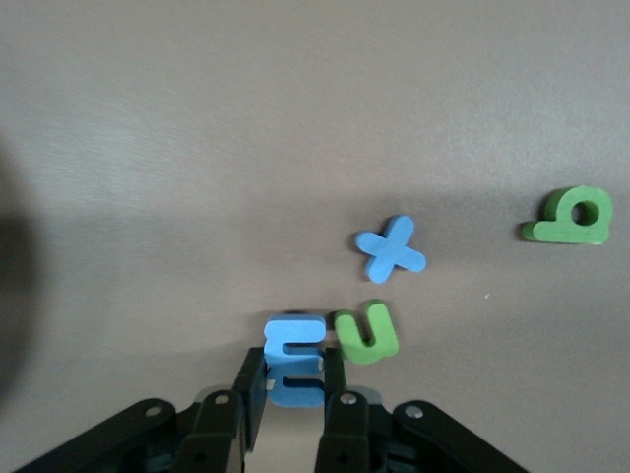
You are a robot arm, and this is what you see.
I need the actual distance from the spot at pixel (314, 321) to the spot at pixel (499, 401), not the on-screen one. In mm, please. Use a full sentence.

A straight line from the spot at pixel (314, 321) to the spot at pixel (499, 401) would be 96 millimeters long.

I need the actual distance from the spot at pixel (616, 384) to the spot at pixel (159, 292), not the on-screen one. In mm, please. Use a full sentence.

A straight line from the spot at pixel (616, 384) to the spot at pixel (159, 292) would be 208 millimeters long.

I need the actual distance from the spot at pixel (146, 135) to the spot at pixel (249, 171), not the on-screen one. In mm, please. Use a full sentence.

A straight line from the spot at pixel (146, 135) to the spot at pixel (249, 171) would be 45 millimeters long.

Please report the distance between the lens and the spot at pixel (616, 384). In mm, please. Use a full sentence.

The camera sees the spot at pixel (616, 384) at a depth of 172 millimeters.

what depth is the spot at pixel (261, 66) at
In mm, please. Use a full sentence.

Measured from the camera, the spot at pixel (261, 66) is 154 millimeters away.

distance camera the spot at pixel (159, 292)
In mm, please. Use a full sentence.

The spot at pixel (159, 292) has a depth from the camera of 163 millimeters.

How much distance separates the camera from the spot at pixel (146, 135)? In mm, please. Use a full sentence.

The spot at pixel (146, 135) appears at a camera distance of 155 millimeters.

